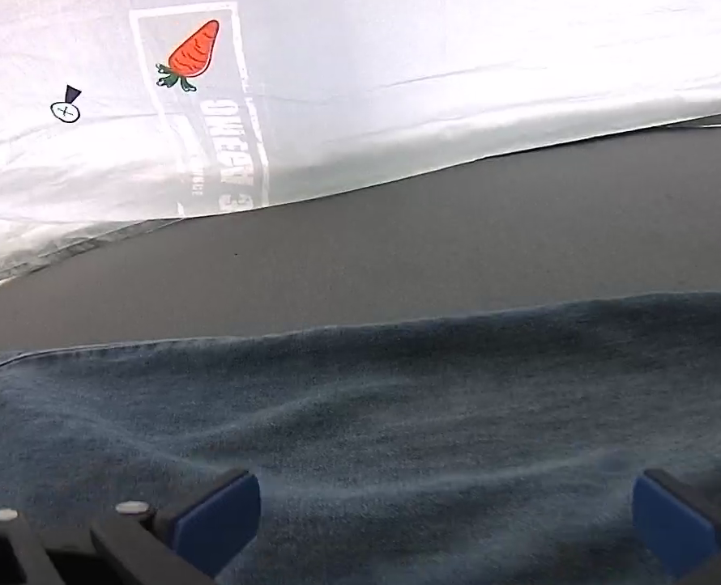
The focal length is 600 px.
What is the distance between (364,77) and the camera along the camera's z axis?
0.435 metres

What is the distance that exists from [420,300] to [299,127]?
0.628ft

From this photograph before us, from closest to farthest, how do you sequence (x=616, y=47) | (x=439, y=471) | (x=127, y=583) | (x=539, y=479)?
(x=127, y=583), (x=539, y=479), (x=439, y=471), (x=616, y=47)

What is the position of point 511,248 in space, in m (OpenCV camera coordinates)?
(0.101, -0.030, 0.396)

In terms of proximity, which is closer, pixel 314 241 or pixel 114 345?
pixel 114 345

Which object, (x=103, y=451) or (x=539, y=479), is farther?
(x=103, y=451)

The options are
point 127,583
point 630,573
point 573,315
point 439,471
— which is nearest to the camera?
point 127,583

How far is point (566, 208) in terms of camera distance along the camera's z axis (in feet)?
1.366

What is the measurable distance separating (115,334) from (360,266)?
201 mm

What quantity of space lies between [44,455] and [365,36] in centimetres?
35.3

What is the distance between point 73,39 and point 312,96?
204 millimetres

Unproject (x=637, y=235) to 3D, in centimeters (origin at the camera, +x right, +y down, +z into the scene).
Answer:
(18.4, -4.1, 37.4)

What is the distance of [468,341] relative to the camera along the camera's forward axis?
32.0 centimetres

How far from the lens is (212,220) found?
21.36 inches

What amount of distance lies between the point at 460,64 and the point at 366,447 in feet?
0.954

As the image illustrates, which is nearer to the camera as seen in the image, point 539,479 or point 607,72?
point 539,479

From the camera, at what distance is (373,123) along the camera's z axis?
1.556 ft

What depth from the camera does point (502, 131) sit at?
0.484 meters

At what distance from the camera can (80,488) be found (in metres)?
0.301

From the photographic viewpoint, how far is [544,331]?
307 millimetres

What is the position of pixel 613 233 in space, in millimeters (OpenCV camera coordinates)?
(169, -42, 380)

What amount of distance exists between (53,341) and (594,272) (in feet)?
1.398

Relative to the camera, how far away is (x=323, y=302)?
40.3 centimetres
